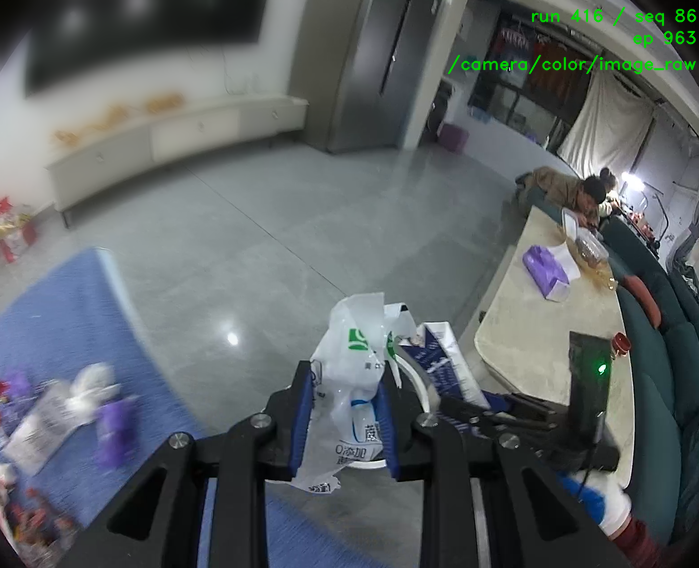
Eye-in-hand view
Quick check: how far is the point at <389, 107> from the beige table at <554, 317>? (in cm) 218
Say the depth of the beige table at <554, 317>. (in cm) 53
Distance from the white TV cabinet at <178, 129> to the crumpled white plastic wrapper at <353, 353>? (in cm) 170
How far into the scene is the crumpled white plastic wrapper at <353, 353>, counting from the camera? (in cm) 12
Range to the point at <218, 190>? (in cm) 130
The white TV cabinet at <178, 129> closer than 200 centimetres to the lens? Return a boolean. True
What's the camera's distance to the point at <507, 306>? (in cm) 51
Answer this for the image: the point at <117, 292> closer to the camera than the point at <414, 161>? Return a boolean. True
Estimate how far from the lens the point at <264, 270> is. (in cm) 98
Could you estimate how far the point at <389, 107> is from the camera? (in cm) 200
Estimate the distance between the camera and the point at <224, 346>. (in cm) 74
